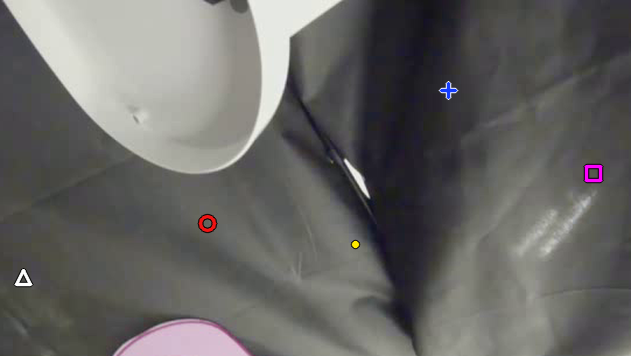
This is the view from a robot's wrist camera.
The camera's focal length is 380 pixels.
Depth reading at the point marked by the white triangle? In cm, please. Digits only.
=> 47.4
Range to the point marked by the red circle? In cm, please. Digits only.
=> 62.8
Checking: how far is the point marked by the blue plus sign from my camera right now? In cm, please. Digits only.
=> 45.8
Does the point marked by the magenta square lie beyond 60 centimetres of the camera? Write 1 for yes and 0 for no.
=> 0
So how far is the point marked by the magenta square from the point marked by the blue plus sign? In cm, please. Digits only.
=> 24.2
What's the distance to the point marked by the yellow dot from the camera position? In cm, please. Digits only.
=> 72.5
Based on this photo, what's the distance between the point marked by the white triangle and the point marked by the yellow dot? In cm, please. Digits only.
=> 59.7
